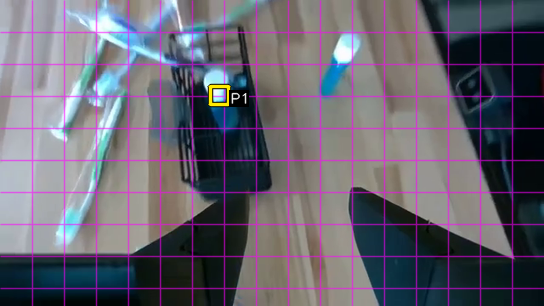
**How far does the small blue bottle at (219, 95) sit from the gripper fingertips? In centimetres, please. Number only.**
17.6

